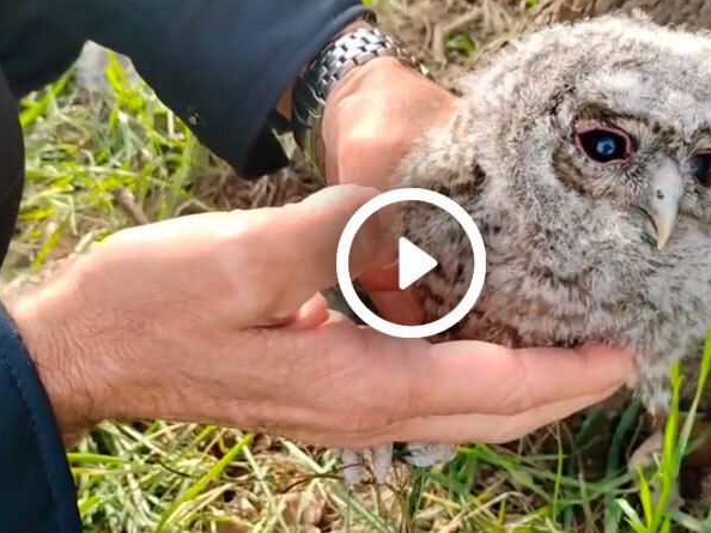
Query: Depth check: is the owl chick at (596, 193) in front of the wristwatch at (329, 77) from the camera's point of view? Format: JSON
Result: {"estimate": true}
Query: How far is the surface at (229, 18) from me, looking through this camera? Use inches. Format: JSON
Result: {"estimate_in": 24.5}
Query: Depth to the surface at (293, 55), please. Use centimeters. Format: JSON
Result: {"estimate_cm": 61.9}
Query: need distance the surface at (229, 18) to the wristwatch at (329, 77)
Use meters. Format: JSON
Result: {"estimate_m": 0.047}
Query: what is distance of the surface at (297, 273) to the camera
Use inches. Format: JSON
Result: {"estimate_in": 17.9}
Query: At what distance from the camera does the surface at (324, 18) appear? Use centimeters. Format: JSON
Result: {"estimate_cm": 62.2}
